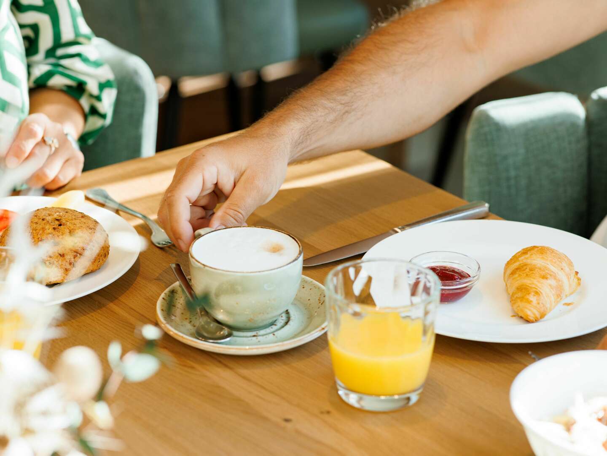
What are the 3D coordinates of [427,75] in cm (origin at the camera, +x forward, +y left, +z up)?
(120, -21, 26)

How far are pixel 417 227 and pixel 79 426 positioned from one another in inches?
20.0

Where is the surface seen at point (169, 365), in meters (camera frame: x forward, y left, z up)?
(0.68, 0.13, -0.13)

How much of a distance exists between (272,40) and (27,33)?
1915 mm

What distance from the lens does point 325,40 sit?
365 centimetres

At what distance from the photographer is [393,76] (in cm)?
118

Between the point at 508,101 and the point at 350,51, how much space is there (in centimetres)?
45

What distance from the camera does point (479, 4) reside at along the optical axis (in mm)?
1236

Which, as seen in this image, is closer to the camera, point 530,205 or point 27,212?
point 27,212

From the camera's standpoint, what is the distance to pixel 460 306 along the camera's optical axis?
2.49ft

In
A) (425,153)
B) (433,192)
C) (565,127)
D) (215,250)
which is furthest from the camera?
(425,153)

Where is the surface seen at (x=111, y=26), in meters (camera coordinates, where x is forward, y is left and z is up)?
(2.96, 0.82, 0.86)

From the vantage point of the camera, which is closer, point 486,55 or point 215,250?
point 215,250

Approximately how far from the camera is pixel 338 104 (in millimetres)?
1134

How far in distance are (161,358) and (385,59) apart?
2.73 feet

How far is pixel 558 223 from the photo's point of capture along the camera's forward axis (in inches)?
62.6

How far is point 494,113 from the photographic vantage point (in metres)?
1.48

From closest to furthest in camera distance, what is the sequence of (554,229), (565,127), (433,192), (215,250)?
(215,250)
(554,229)
(433,192)
(565,127)

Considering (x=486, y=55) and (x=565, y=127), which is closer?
(x=486, y=55)

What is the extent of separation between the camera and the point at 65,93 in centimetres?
140

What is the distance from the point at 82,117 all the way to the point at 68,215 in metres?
0.66

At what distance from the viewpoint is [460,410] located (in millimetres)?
614

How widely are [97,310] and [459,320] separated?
40 centimetres
